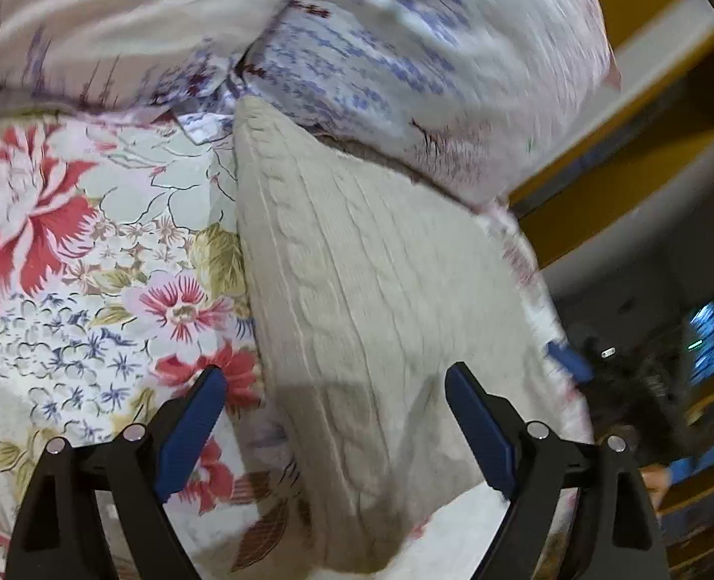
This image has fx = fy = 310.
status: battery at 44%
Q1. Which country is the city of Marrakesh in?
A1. Marrakesh is in Morocco.

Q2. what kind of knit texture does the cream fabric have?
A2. It has a cable-knit texture, with twisted braid-like ridges running along it.

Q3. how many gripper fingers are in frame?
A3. Two gripper fingers are in frame.

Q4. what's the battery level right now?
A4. The battery is at 44%.

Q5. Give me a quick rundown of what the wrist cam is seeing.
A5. A cream knitted item is lying on a bed or similar surface with a floral cover, with pale patterned pillows behind it. Two dark gripper fingers reach in from the bottom, and the right side is a blurry, darker background.

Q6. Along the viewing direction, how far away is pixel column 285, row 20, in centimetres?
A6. 17 cm

